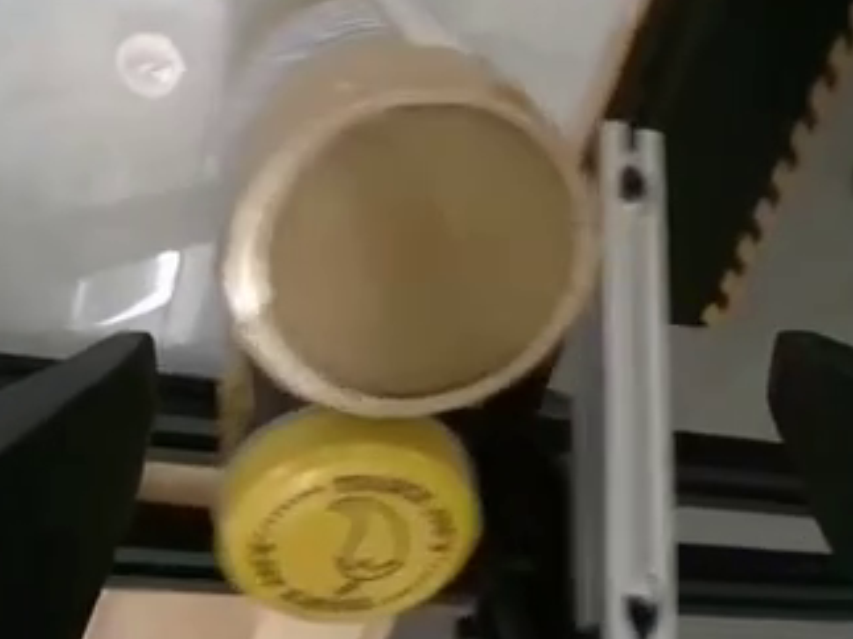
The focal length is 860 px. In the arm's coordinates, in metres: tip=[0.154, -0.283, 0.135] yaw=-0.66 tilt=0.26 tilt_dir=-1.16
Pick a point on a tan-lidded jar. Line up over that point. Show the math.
Tan-lidded jar: at (397, 249)
Spot straight below the gripper: (419, 269)
Error right in the picture ≈ -0.003 m
Error up in the picture ≈ 0.004 m
Picture right, in the arm's axes = (cos(yaw), sin(yaw)) = (cos(-0.66), sin(-0.66)) = (0.790, -0.613)
Picture up, in the arm's axes = (-sin(yaw), cos(yaw)) = (0.613, 0.790)
Move = error right · picture right + error up · picture up = -0.003 · (0.790, -0.613) + 0.004 · (0.613, 0.790) = (0.000, 0.005) m
Goal = tip + move = (0.154, -0.283) + (0.000, 0.005) = (0.154, -0.278) m
Distance to move = √(0.000² + 0.005²) = 0.005 m
Already lined up (within 0.02 m)? 0.005 < 0.02, so yes
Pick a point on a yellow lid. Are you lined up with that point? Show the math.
Yellow lid: at (349, 510)
Spot straight below the gripper: (419, 269)
Error right in the picture ≈ -0.012 m
Error up in the picture ≈ -0.048 m
Picture right, in the arm's axes = (cos(yaw), sin(yaw)) = (cos(-0.66), sin(-0.66)) = (0.790, -0.613)
Picture up, in the arm's axes = (-sin(yaw), cos(yaw)) = (0.613, 0.790)
Move = error right · picture right + error up · picture up = -0.012 · (0.790, -0.613) + (-0.048) · (0.613, 0.790) = (-0.039, -0.031) m
Goal = tip + move = (0.154, -0.283) + (-0.039, -0.031) = (0.115, -0.314) m
Distance to move = √((-0.039)² + (-0.031)²) = 0.050 m
Lined up (within 0.02 m)? 0.050 ≥ 0.02, so no
